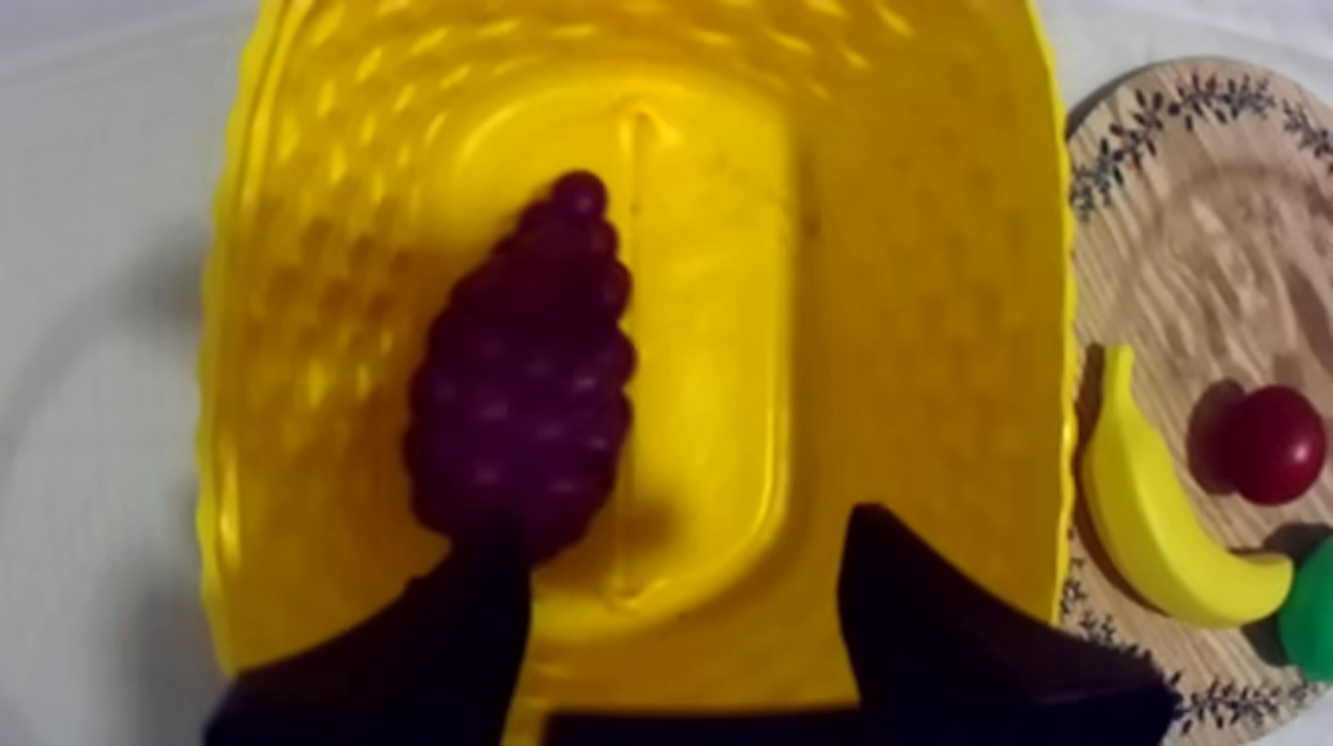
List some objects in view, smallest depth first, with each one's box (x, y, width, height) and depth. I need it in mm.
1. purple grape bunch: [405, 173, 232, 388]; 204 mm
2. yellow toy banana: [1083, 347, 210, 280]; 233 mm
3. red toy fruit: [1220, 387, 107, 119]; 235 mm
4. yellow plastic basket: [198, 0, 875, 738]; 251 mm
5. round wooden board: [1063, 62, 270, 684]; 275 mm

